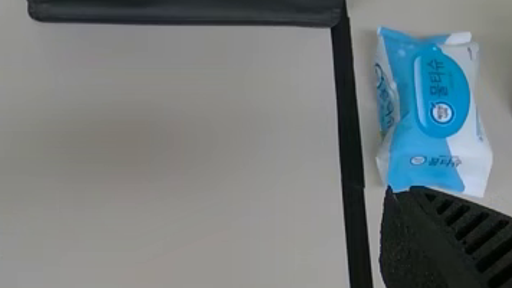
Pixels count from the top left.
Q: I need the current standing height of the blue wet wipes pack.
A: 0.058m.
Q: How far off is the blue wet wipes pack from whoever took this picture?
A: 0.437m.
